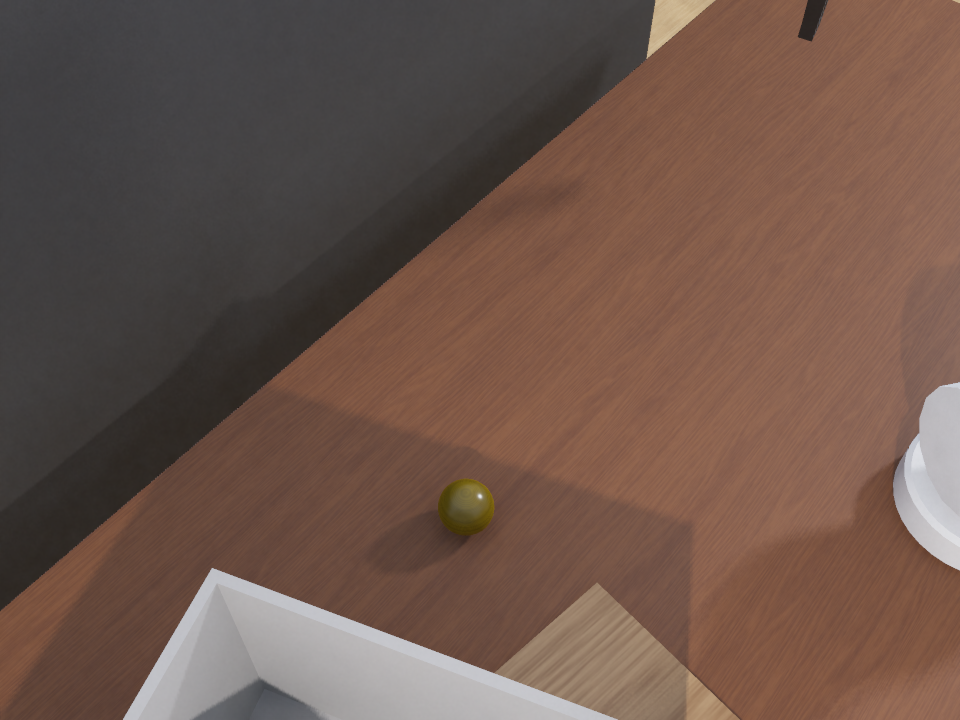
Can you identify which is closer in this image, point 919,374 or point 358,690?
point 358,690

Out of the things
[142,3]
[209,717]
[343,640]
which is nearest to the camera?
[343,640]

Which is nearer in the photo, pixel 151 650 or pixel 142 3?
pixel 151 650

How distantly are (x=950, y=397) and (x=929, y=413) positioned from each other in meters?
0.03

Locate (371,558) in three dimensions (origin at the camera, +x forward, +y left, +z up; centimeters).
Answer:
(78.7, 8.2, -15.0)

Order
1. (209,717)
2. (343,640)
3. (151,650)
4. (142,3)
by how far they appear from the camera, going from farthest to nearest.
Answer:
(142,3), (151,650), (209,717), (343,640)

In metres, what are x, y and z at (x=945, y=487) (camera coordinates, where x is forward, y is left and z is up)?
(0.756, -0.337, -0.092)

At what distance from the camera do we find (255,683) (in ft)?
2.29

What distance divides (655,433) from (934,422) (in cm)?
21.1

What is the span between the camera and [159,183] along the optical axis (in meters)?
0.92

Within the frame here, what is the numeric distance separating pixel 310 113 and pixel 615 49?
624 mm

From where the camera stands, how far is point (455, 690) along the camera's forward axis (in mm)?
578

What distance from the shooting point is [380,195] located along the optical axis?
1.21 m

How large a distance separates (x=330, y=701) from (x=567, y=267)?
45.6 centimetres

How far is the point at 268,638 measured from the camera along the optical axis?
0.63 meters

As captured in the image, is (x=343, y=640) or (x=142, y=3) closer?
(x=343, y=640)

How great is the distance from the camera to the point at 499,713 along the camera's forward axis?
0.58 metres

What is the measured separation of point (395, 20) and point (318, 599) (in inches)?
23.74

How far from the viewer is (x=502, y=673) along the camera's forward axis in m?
0.73

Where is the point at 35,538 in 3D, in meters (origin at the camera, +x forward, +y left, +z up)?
(1.039, 0.443, -0.178)

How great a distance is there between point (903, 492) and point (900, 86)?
1.752 ft

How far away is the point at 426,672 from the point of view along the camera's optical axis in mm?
572

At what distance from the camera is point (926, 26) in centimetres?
119.5
